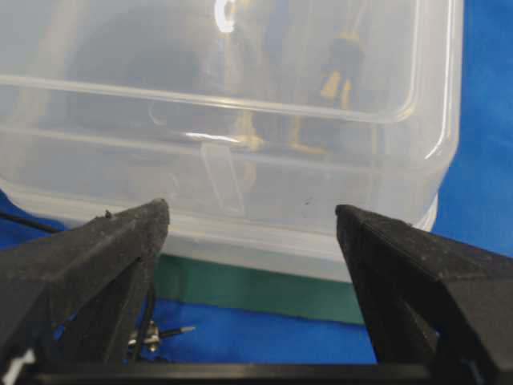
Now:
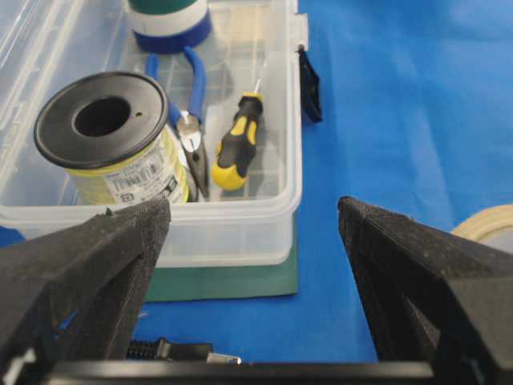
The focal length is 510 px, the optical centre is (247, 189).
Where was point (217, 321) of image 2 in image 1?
[276, 344]
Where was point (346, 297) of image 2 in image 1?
hidden
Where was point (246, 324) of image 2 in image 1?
[310, 354]
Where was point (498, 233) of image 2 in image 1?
out of view
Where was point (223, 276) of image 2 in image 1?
[288, 286]
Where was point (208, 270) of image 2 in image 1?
[271, 276]
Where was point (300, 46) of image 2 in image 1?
out of view
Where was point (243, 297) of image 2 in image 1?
[310, 318]
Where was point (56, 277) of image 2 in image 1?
on the gripper
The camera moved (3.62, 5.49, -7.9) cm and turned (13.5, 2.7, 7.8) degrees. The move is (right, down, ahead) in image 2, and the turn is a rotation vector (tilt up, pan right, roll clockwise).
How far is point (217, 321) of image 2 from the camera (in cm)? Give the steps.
In image 1: (276, 344)
Lens distortion: small
Without the rotation = (276, 344) rotated by (-13.5, -2.7, -7.8) degrees = (285, 483)
Shift in y = 483 - 321 = 162 px
Pixels from centre = 483 - 189 = 294 px
Depth = (focal length × move down - pixels from centre × move ahead) / shift = (510 × 5.49 - 294 × (-7.9)) / 162 = (2799.9 - (-2322.6)) / 162 = 5122.5 / 162 = 31.6 cm
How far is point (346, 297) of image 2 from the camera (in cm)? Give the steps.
In image 1: hidden, so can't triangulate
Depth by eye ≈ 31.7 cm
